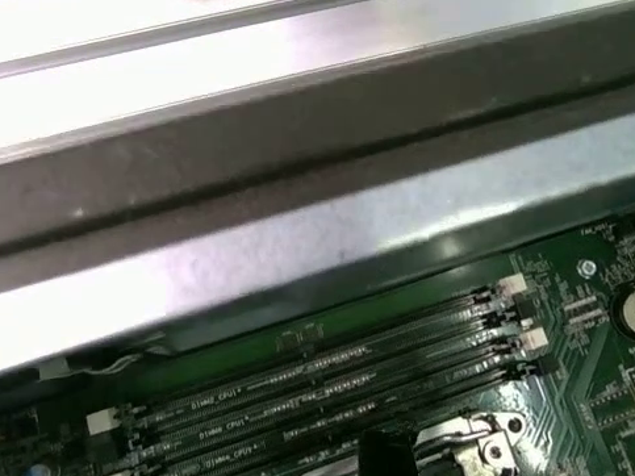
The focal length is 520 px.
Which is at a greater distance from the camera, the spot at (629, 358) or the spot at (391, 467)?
The spot at (629, 358).
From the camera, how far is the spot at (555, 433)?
19.1 cm.
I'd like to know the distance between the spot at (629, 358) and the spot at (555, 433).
4.4 cm.
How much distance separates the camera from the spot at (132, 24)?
24.8 cm.
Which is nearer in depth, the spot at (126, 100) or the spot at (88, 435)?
The spot at (88, 435).
